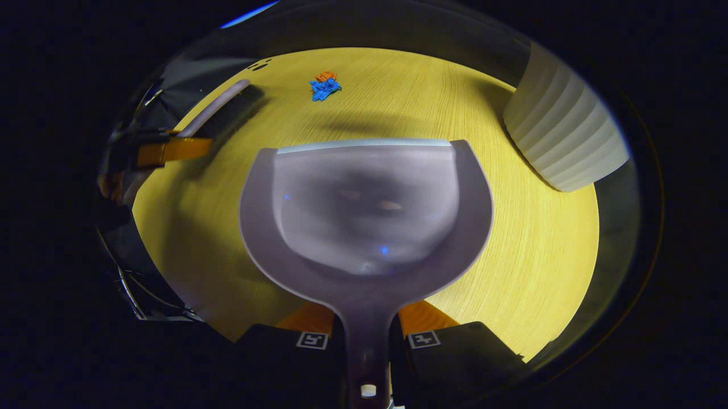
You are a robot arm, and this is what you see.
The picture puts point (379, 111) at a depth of twenty centimetres.
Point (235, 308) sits thirteen centimetres from the camera.
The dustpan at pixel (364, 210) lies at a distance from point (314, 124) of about fourteen centimetres.
